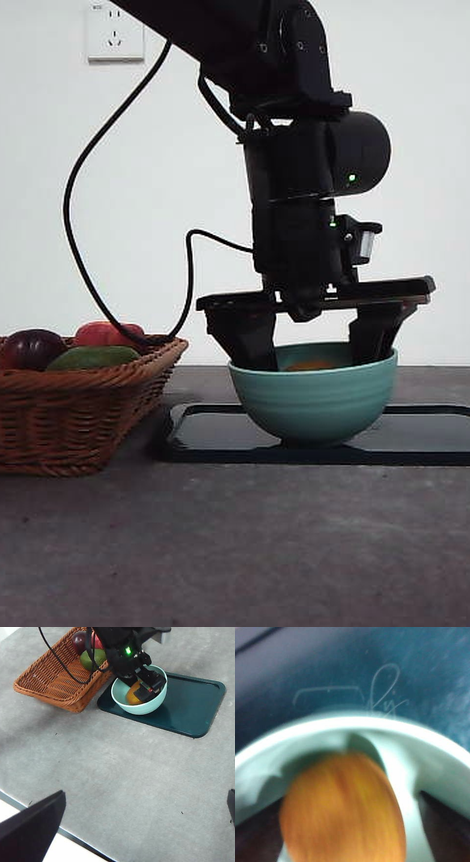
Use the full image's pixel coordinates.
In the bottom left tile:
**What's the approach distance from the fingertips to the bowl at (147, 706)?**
33.0 centimetres

